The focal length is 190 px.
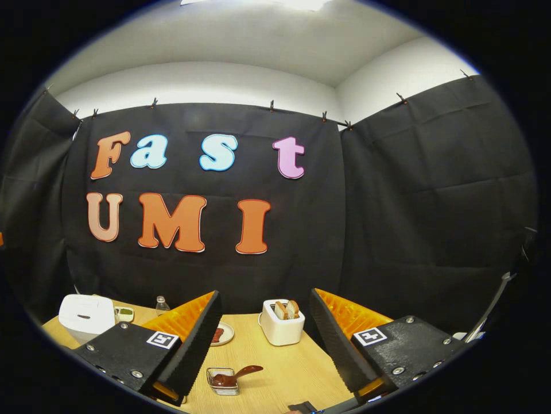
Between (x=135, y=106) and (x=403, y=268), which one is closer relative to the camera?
(x=403, y=268)

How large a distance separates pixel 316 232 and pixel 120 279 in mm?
1141

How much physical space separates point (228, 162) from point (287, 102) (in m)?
0.97

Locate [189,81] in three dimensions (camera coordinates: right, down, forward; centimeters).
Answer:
(-65.3, -113.3, 99.1)

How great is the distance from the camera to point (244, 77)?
1.21 metres

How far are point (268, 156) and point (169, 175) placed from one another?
526 mm

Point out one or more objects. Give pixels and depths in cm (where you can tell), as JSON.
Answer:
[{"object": "dark spoon", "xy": [222, 380]}, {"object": "little bottle", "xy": [160, 305], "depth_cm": 46.2}, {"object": "small plate", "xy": [225, 336], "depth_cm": 54.2}, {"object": "green dish", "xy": [125, 312]}, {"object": "white toaster", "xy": [283, 329], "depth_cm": 50.2}, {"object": "rice cooker", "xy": [86, 316]}]

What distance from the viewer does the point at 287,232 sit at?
93.6cm

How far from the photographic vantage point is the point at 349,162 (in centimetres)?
108.7

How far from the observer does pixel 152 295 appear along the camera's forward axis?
69.0 centimetres

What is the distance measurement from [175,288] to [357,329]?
3.079 feet

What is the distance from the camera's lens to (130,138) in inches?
27.68

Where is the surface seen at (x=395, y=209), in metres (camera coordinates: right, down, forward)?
(0.583, 0.011, 0.753)

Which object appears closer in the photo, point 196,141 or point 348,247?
point 196,141

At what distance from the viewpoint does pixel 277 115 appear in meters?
1.00

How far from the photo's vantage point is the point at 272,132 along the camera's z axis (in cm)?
97.4

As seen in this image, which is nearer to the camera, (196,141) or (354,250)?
(196,141)

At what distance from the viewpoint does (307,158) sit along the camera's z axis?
1025mm
